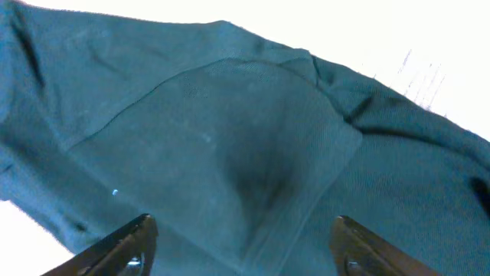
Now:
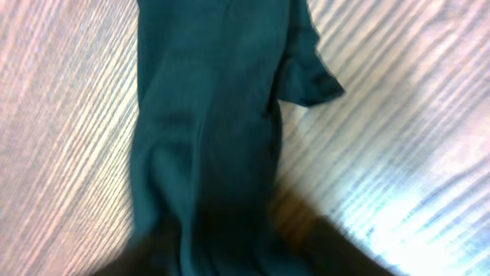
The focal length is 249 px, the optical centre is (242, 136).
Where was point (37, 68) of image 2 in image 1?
out of view
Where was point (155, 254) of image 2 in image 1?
on the gripper
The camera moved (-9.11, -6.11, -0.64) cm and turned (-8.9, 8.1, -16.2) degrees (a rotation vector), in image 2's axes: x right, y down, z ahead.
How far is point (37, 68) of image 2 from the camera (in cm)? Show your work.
In image 1: out of view, so can't triangulate
Depth ≈ 21.2 cm
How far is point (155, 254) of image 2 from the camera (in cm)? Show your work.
In image 1: it moves with the camera, so can't triangulate
Depth ≈ 7.5 cm
